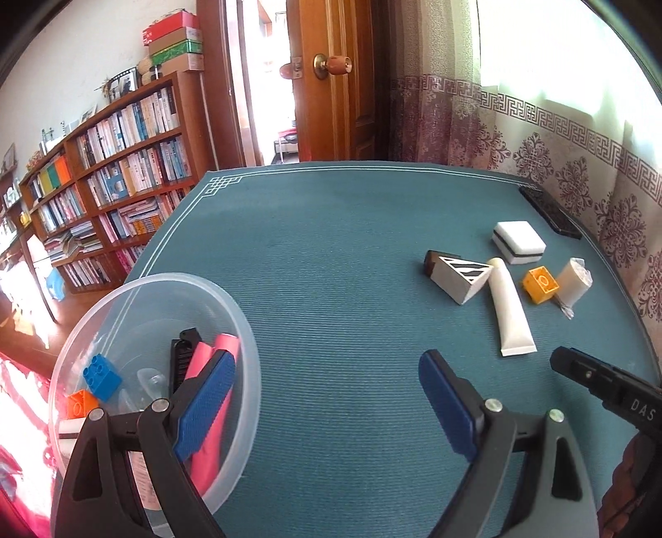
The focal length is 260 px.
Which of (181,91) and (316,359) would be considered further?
(181,91)

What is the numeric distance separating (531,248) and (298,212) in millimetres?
293

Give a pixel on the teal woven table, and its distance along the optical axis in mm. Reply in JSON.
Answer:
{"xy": [331, 248], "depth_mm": 267}

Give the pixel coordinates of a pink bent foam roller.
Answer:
(226, 344)

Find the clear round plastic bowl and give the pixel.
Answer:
[244,331]

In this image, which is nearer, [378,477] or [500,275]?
[378,477]

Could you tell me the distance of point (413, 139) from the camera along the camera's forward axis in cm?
65.7

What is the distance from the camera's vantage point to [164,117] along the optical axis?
76.6 cm

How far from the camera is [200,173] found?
3.127 ft

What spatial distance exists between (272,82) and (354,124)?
315.0 centimetres

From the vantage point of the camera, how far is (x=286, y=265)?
0.253 m

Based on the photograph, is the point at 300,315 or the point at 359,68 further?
the point at 359,68

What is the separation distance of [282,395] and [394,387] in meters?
0.077

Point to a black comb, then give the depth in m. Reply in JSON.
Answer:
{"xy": [180, 356], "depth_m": 0.164}

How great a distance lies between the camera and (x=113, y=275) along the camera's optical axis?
4.210ft

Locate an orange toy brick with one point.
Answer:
(81, 404)

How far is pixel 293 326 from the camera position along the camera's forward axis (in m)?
0.202

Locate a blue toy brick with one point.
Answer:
(101, 377)

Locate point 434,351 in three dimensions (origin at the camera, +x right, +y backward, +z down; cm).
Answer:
(4.8, -10.3, 3.1)

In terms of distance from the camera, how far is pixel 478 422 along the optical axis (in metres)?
0.060

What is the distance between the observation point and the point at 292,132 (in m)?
2.512

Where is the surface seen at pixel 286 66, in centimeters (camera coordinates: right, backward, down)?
(-9.6, -44.2, -52.5)

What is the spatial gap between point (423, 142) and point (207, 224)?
23.42 inches
